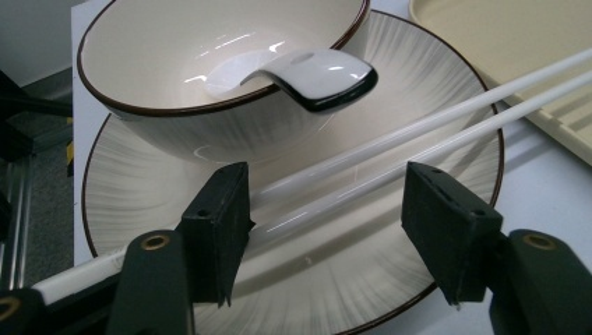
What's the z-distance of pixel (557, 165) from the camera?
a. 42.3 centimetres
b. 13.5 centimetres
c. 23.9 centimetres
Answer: b. 13.5 centimetres
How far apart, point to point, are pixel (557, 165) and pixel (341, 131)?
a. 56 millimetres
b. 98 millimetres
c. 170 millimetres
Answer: b. 98 millimetres
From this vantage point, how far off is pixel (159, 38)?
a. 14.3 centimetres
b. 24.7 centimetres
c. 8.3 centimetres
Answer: a. 14.3 centimetres
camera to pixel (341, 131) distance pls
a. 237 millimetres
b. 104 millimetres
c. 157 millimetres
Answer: c. 157 millimetres
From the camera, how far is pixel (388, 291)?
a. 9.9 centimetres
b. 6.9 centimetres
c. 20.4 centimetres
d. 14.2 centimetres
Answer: a. 9.9 centimetres
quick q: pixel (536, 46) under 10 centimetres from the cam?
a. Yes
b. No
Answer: b. No
